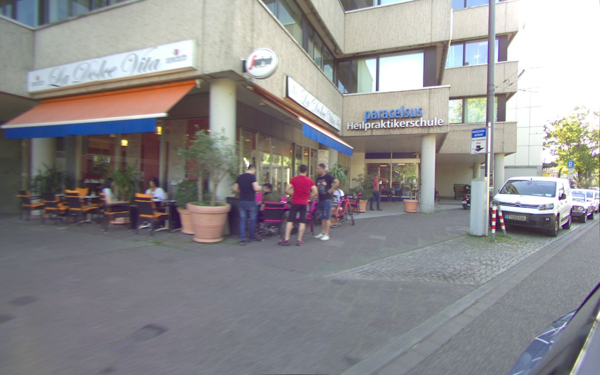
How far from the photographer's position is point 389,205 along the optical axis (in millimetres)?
17134

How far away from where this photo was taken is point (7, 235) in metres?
6.48

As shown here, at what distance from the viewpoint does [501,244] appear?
301 inches

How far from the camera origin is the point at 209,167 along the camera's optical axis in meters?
6.62

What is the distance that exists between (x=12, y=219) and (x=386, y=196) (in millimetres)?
20035

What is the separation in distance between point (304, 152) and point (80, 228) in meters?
10.9

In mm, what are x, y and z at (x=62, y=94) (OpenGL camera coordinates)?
(-6575, 2430, -8741)

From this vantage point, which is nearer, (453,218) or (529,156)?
(453,218)

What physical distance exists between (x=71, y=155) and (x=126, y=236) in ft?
20.3

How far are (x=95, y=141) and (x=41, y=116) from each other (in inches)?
226

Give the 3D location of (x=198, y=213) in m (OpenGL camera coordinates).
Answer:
(-1.99, -0.59, -6.35)

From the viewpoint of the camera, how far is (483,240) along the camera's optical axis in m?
8.12

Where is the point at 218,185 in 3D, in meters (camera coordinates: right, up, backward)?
(-1.81, -0.03, -7.27)

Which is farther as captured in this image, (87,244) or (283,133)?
(283,133)

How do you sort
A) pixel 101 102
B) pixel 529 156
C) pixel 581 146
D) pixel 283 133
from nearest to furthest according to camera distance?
1. pixel 101 102
2. pixel 283 133
3. pixel 529 156
4. pixel 581 146

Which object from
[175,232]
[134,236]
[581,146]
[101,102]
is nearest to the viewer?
[134,236]

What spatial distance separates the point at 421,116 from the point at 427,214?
420 cm

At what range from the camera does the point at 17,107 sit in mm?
9942

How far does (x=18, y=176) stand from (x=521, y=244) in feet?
53.4

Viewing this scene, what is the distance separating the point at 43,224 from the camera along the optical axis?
7907 millimetres

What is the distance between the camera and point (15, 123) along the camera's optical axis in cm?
831

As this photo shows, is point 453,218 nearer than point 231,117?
No

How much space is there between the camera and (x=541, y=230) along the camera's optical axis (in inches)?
401
